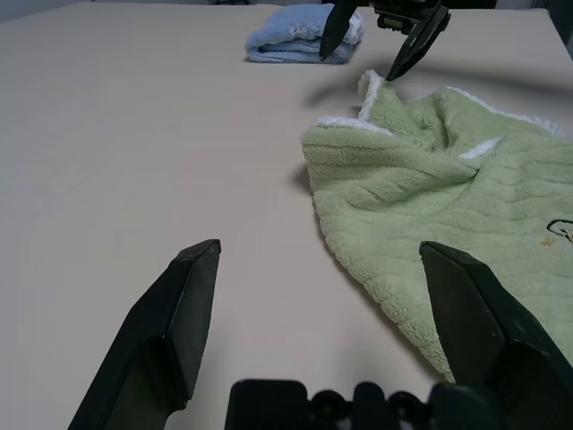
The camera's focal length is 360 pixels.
What is the depth value of the spot at pixel column 505, row 196, in cm?
23.3 centimeters.
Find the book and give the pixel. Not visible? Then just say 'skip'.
skip
Camera-to-spot at pixel column 525, row 90 range, in cm?
37.9 centimeters.
